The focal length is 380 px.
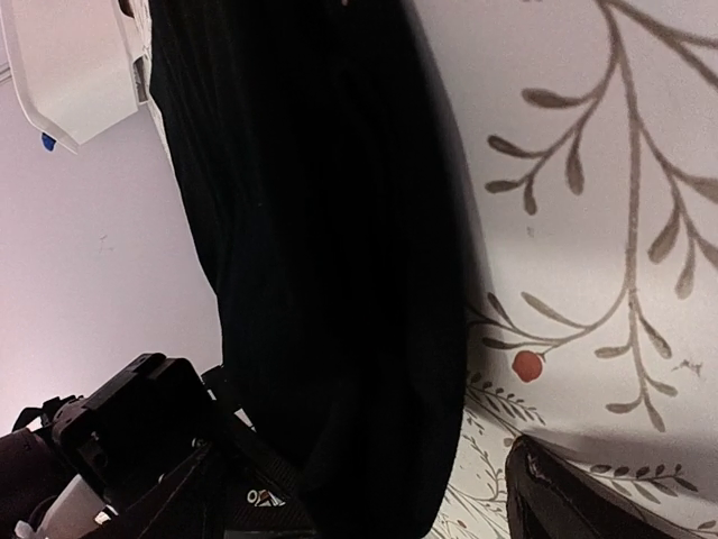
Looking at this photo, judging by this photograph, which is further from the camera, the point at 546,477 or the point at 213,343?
the point at 213,343

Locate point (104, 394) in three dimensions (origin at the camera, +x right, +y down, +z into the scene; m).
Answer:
(-0.105, 0.052, 0.127)

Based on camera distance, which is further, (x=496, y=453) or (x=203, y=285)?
(x=203, y=285)

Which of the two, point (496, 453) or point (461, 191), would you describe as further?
point (496, 453)

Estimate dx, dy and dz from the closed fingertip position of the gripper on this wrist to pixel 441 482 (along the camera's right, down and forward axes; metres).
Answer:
(0.022, 0.010, 0.004)

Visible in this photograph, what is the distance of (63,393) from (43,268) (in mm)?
289

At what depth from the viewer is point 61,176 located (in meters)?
0.608

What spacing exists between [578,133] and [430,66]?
0.096 feet

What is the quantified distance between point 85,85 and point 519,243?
53.5 cm

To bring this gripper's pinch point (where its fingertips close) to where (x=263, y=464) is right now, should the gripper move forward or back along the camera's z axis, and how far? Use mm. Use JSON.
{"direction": "forward", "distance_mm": 28}

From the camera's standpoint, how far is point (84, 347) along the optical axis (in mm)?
681

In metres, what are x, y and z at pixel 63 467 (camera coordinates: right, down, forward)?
(-0.162, 0.109, 0.144)

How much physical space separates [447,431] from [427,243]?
50 millimetres

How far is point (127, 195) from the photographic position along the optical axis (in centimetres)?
69.1

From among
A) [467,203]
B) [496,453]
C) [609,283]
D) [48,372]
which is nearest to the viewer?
[609,283]

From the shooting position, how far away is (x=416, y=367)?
8.7cm

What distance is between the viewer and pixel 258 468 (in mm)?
120

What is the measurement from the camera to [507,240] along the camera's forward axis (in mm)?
66

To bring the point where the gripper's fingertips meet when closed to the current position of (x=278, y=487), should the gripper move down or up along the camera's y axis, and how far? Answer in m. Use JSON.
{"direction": "down", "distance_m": 0.021}

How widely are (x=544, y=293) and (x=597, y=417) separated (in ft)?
0.097

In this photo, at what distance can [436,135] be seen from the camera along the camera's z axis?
6.7 centimetres

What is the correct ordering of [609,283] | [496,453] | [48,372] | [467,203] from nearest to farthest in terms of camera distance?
[609,283] < [467,203] < [496,453] < [48,372]

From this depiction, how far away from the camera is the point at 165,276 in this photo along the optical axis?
2.497 feet

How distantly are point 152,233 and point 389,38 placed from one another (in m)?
0.810

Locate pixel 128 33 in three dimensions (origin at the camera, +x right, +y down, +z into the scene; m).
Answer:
(-0.295, -0.297, 0.361)

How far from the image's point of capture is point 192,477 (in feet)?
0.241

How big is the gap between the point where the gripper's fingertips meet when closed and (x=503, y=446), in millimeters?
43
